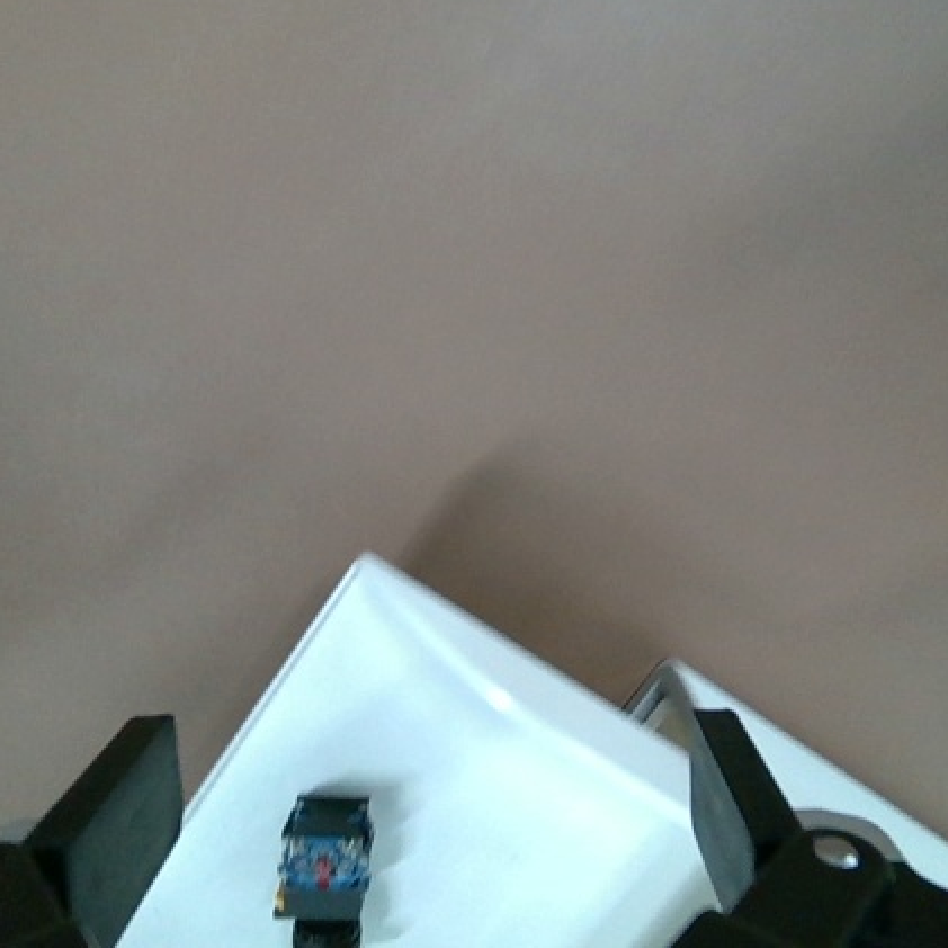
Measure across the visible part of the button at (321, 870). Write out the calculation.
Real size ≈ 3.8 cm
Endpoints: (277, 868), (369, 873)
Size in the image = √((369 − 277)² + (873 − 868)²) = 92 px
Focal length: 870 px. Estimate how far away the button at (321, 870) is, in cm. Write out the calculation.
Distance from the camera = focal length × real size / size in the image = 870 × 3.8 / 92 = 35.9 cm
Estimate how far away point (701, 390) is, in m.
0.433
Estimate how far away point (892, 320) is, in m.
0.428
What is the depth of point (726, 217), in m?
0.416
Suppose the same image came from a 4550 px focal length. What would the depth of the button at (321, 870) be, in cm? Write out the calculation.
Distance from the camera = focal length × real size / size in the image = 4550 × 3.8 / 92 = 187.9 cm
